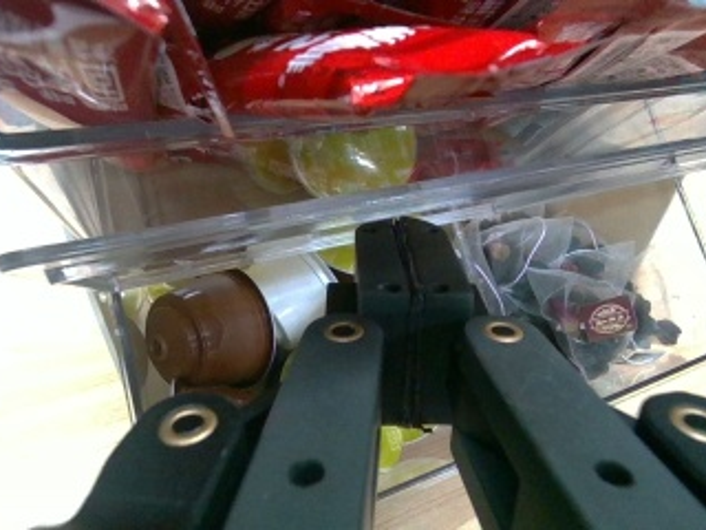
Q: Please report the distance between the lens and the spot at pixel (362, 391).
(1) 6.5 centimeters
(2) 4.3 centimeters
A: 1
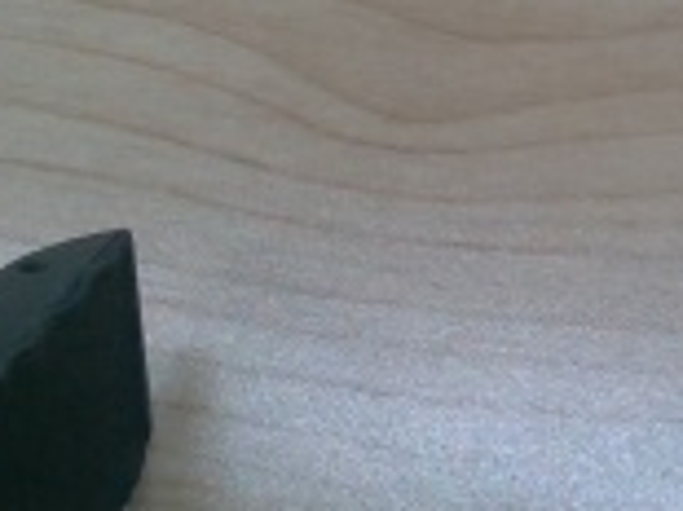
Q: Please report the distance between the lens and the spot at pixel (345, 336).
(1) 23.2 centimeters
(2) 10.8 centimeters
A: 2
